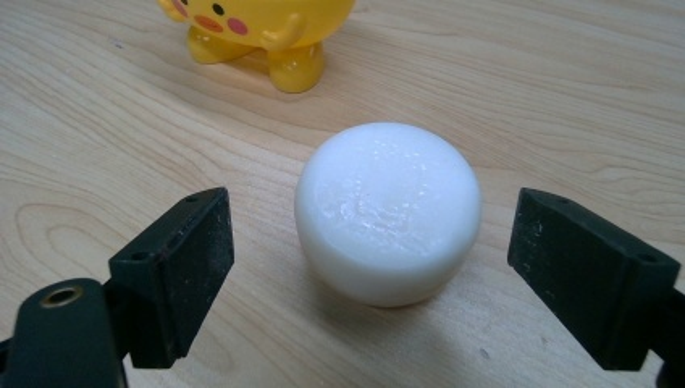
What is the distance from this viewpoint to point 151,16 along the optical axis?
9.65 inches

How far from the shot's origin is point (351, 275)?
0.359 feet

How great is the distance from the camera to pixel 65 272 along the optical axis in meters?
0.141

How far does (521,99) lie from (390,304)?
5.72 inches

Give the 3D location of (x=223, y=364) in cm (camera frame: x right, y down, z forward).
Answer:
(-4.1, 6.0, 12.2)

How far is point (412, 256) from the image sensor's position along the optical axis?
0.106 metres

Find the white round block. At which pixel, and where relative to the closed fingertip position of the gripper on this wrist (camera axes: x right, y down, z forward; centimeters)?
(388, 212), offset (0.6, 0.0, 0.1)

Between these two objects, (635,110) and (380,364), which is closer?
(380,364)

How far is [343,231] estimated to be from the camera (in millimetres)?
110

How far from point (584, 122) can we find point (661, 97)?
5.4cm

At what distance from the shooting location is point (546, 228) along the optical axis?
8.4cm

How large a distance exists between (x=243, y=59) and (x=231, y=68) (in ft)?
0.035

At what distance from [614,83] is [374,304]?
0.650 ft

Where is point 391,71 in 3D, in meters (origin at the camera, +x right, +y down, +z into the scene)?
(0.030, -0.073, 0.209)

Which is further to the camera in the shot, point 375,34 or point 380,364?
point 375,34

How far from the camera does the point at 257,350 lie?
0.124m

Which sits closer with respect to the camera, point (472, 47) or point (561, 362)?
point (561, 362)

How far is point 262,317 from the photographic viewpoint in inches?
5.13
